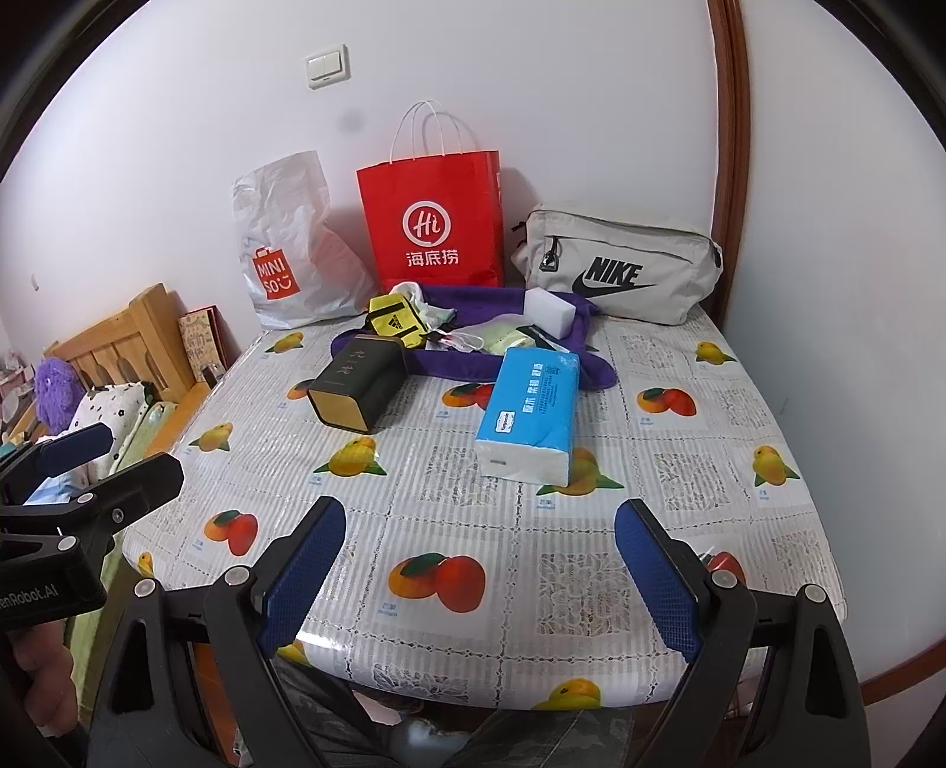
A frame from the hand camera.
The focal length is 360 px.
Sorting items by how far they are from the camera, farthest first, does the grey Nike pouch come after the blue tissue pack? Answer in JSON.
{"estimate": "no"}

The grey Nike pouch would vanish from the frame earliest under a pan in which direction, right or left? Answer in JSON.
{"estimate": "left"}

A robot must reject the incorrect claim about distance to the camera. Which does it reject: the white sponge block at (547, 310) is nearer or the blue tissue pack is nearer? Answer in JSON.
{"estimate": "the white sponge block is nearer"}

